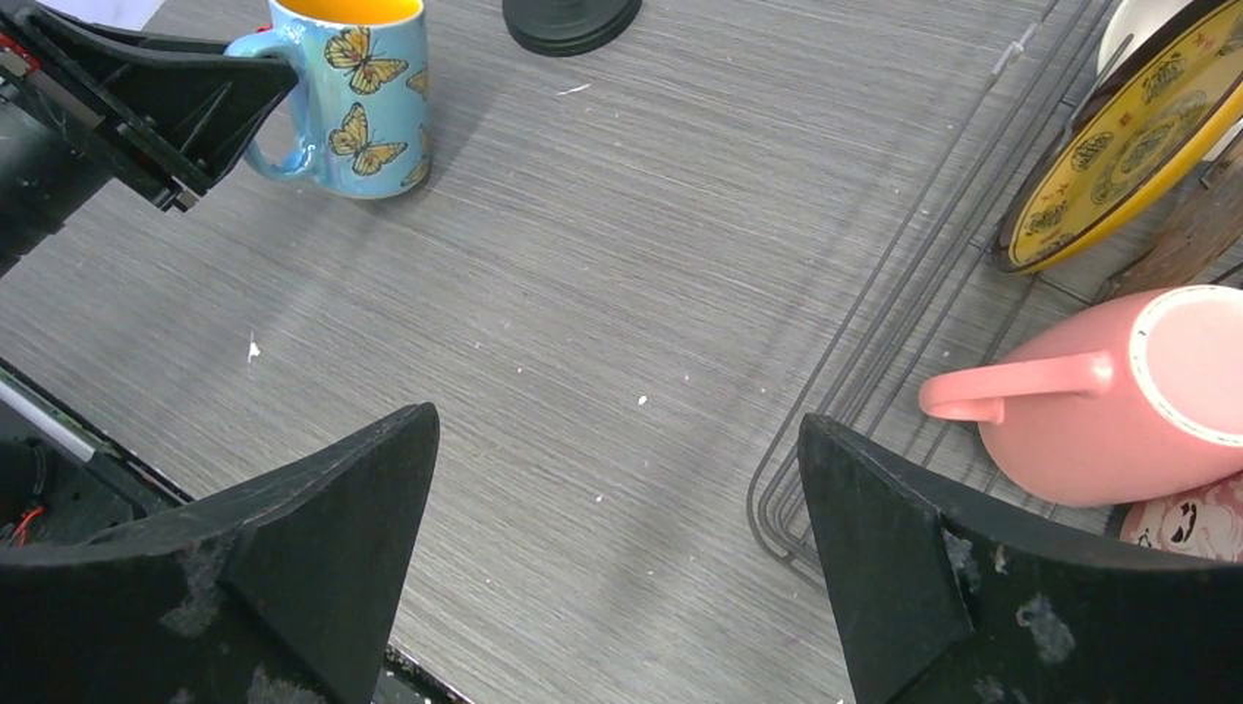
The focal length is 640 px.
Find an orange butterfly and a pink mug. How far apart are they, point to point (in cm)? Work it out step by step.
Orange butterfly: at (351, 143), depth ~ 38.5 cm
Pink mug: at (1107, 407), depth ~ 22.5 cm
Offset in the image plane ~ 37.1 cm
Depth offset = 38.5 - 22.5 = 16.0 cm
Straight-line distance = sqrt(offset in the image plane**2 + depth offset**2) = sqrt(37.1**2 + 16.0**2) = 40.4 cm
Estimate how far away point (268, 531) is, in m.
0.082
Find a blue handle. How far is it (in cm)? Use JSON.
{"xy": [261, 44], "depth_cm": 33.3}
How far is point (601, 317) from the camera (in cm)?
39.8
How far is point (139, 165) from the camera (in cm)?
29.0
